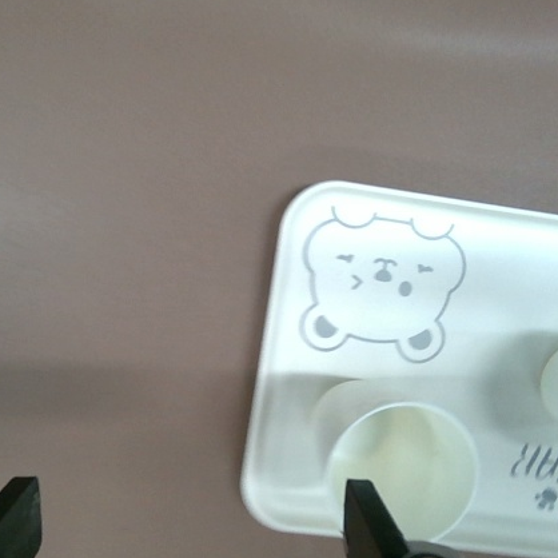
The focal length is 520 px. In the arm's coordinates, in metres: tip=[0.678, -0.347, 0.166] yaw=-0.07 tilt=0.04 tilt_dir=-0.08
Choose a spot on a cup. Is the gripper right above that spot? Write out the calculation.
Cup: pixel (382, 435)
Going straight down, the gripper lands at: (197, 386)
Gap right in the image ≈ 0.118 m
Gap up in the image ≈ -0.036 m
Image right, in the arm's axes = (cos(yaw), sin(yaw)) = (cos(-0.07), sin(-0.07)) = (0.998, -0.070)
Image up, in the arm's axes = (-sin(yaw), cos(yaw)) = (0.070, 0.998)
Move = gap right * image right + gap up * image up = 0.118 * (0.998, -0.070) + (-0.036) * (0.070, 0.998) = (0.115, -0.044) m
Goal = tip + move = (0.678, -0.347) + (0.115, -0.044) = (0.793, -0.391) m
Distance to move = sqrt(0.115^2 + (-0.044)^2) = 0.123 m
Lined up (within 0.02 m)? 0.123 >= 0.02, so no
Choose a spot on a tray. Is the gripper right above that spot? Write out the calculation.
Tray: pixel (494, 286)
Going straight down, the gripper lands at: (197, 386)
Gap right in the image ≈ 0.190 m
Gap up in the image ≈ 0.059 m
Image right, in the arm's axes = (cos(yaw), sin(yaw)) = (cos(-0.07), sin(-0.07)) = (0.998, -0.070)
Image up, in the arm's axes = (-sin(yaw), cos(yaw)) = (0.070, 0.998)
Move = gap right * image right + gap up * image up = 0.190 * (0.998, -0.070) + 0.059 * (0.070, 0.998) = (0.194, 0.046) m
Goal = tip + move = (0.678, -0.347) + (0.194, 0.046) = (0.872, -0.301) m
Distance to move = sqrt(0.194^2 + 0.046^2) = 0.199 m
Lined up (within 0.02 m)? 0.199 >= 0.02, so no
